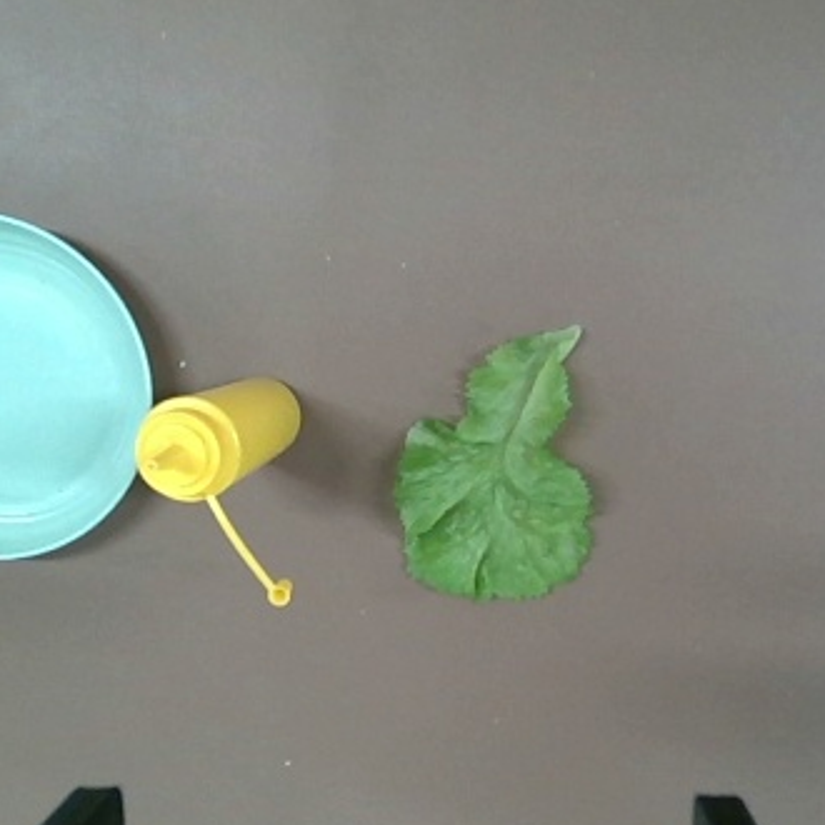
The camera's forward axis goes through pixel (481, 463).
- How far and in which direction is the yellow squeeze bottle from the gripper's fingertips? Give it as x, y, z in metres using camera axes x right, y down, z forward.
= (-0.110, -0.070, 0.253)
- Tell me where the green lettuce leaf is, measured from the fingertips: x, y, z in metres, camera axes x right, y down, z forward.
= (0.018, -0.032, 0.404)
